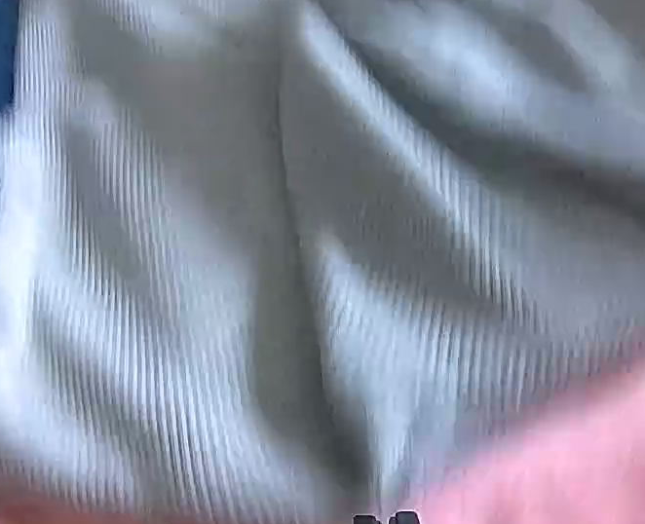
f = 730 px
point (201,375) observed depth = 8 inches.
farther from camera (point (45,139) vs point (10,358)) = Point (45,139).
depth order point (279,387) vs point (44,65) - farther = Point (44,65).
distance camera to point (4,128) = 13 inches.
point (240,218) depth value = 10 inches.
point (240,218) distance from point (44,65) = 7 inches.
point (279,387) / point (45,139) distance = 7 inches.
